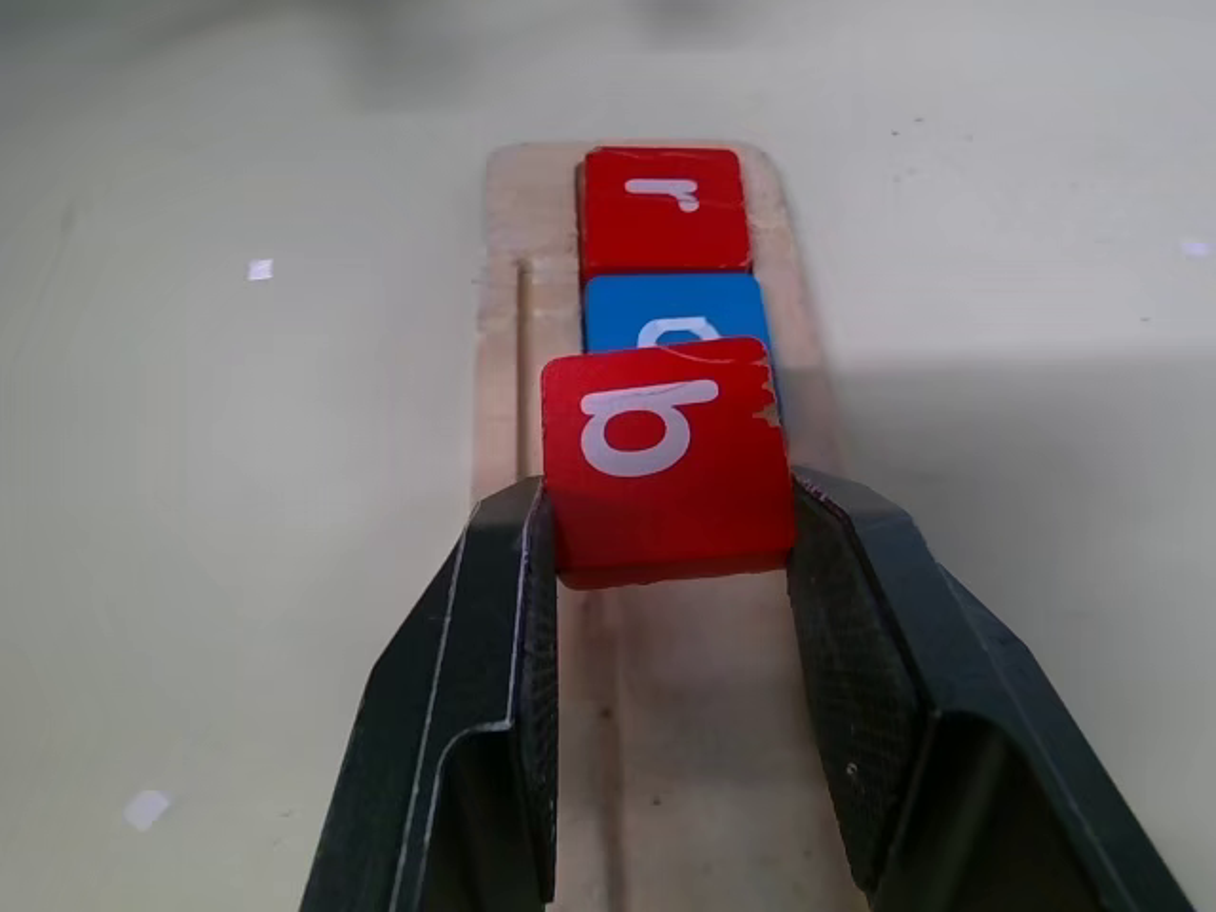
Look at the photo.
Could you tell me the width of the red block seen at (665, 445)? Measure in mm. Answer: About 30 millimetres
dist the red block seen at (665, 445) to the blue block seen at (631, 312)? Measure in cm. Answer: About 4.0 centimetres
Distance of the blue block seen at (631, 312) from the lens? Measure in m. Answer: About 0.129 metres
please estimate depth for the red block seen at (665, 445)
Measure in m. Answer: About 0.097 metres
